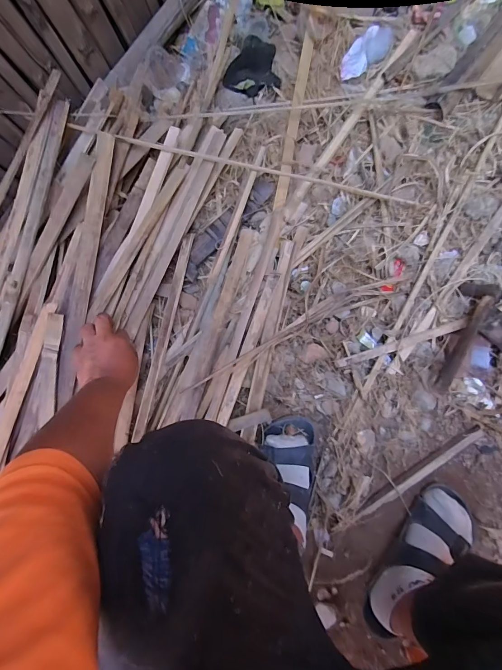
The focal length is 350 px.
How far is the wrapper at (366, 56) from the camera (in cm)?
69.4
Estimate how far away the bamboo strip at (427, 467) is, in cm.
61.1
